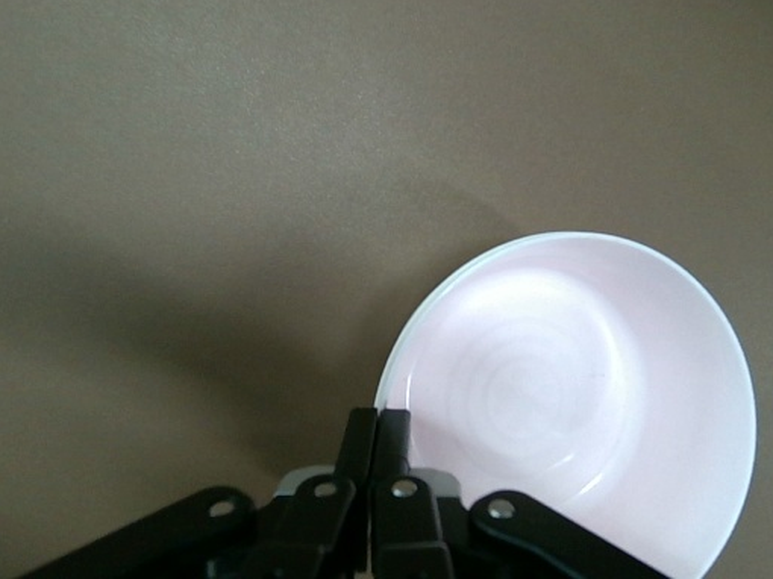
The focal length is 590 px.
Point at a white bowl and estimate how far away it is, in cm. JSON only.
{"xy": [570, 373], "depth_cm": 19.1}
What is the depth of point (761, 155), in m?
0.240
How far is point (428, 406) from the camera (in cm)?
18.7
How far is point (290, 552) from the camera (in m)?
0.091
